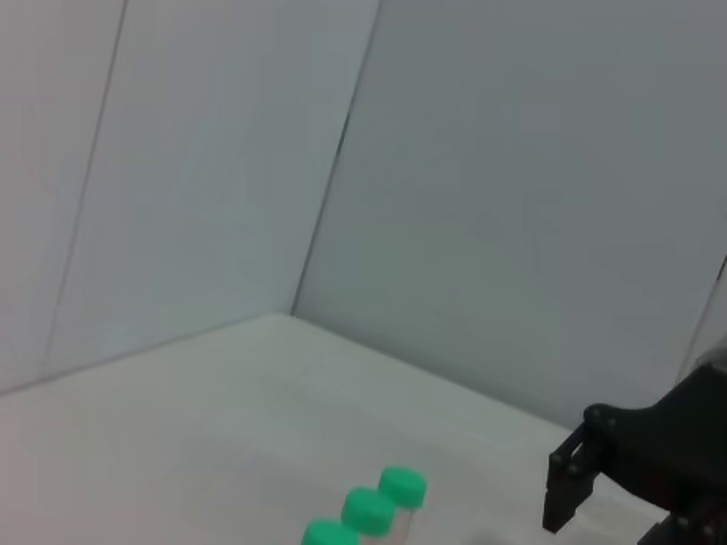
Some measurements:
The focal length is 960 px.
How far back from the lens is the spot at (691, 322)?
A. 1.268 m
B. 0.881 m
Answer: B
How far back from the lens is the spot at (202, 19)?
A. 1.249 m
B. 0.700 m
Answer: B
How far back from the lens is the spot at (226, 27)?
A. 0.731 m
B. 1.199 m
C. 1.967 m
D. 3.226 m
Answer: A
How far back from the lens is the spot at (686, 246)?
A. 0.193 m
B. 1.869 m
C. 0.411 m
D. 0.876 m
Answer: D
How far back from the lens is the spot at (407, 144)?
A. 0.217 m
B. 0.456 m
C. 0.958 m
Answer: C
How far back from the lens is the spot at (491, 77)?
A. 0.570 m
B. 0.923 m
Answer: B
